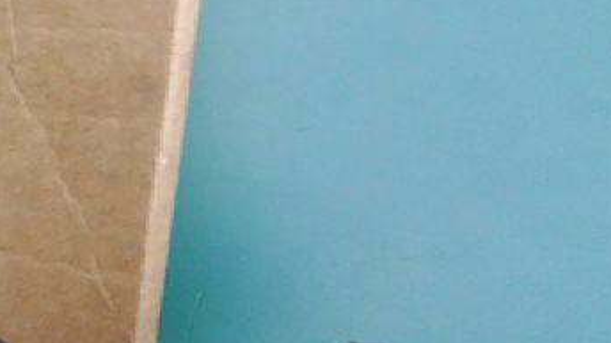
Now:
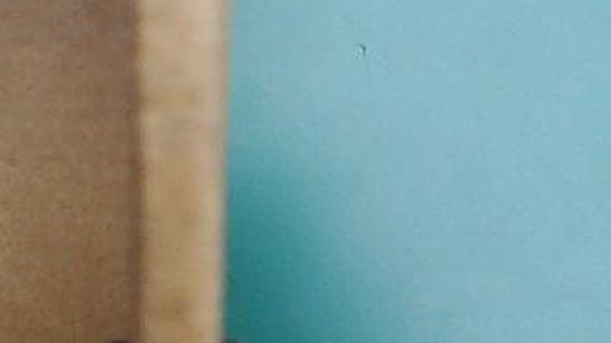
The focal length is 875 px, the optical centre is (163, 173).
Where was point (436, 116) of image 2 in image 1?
[420, 12]
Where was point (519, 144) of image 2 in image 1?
[516, 51]
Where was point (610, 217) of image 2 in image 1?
out of view
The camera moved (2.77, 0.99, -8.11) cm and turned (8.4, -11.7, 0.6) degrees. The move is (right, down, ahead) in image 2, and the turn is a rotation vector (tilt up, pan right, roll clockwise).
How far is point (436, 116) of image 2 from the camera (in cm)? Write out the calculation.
Same point in image 1: (420, 12)
Lens distortion: small
Corrected for the turn = (420, 12) rotated by (-8.4, 11.7, -0.6) degrees = (622, 131)
Shift in x = 622 - 436 = 186 px
Pixels from centre = 622 - 163 = 459 px
Depth = (focal length * move right - pixels from centre * move ahead) / shift = (875 * 2.77 - 459 * (-8.11)) / 186 = (2423.75 - (-3722.49)) / 186 = 6146.24 / 186 = 33.0 cm
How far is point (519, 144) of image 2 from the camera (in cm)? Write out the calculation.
Same point in image 1: (516, 51)
Lens distortion: small
Corrected for the turn = (516, 51) rotated by (-8.4, 11.7, -0.6) degrees = (740, 169)
Shift in x = 740 - 519 = 221 px
Pixels from centre = 740 - 163 = 577 px
Depth = (focal length * move right - pixels from centre * move ahead) / shift = (875 * 2.77 - 577 * (-8.11)) / 221 = (2423.75 - (-4679.47)) / 221 = 7103.22 / 221 = 32.1 cm
